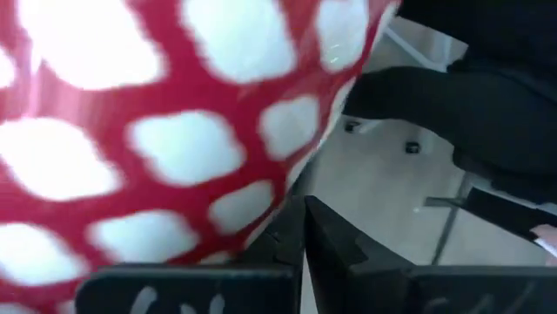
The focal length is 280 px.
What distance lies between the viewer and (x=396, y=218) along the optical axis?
1365mm

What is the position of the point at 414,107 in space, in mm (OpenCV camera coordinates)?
(241, -93, 504)

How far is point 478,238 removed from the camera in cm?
169.2

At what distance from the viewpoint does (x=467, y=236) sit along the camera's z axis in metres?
1.652

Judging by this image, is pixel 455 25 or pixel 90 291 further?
pixel 455 25

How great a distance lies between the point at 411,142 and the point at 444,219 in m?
0.565

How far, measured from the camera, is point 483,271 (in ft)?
0.116

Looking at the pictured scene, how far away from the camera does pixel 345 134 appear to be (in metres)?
1.120

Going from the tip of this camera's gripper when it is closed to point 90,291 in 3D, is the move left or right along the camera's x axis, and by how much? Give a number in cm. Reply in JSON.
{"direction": "left", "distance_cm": 3.4}

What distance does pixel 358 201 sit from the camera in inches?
48.55

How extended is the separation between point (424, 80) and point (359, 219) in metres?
0.878

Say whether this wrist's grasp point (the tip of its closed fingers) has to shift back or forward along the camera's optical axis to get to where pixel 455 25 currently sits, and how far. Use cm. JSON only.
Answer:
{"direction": "forward", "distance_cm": 38.0}

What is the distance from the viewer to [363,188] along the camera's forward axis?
4.025 ft

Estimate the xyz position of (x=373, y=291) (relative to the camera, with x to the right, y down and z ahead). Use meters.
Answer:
(0.016, 0.022, 0.047)

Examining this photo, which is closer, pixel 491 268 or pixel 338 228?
pixel 491 268

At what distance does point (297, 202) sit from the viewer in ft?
0.316

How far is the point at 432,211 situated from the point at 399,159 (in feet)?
1.403

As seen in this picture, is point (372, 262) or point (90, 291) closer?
point (90, 291)

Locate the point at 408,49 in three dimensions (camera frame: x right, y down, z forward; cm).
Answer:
(50.3, -43.3, 109.9)

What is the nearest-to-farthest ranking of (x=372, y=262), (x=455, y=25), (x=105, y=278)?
1. (x=105, y=278)
2. (x=372, y=262)
3. (x=455, y=25)

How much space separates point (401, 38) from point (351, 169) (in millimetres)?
548

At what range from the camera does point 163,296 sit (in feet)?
0.116

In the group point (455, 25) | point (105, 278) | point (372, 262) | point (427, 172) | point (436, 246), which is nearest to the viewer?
point (105, 278)

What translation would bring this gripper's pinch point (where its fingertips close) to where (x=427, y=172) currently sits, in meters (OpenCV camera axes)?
(0.708, 0.042, 1.259)

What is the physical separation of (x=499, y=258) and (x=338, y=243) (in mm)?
2356

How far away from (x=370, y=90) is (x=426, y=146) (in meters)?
0.919

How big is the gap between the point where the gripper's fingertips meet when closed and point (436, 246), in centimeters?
175.2
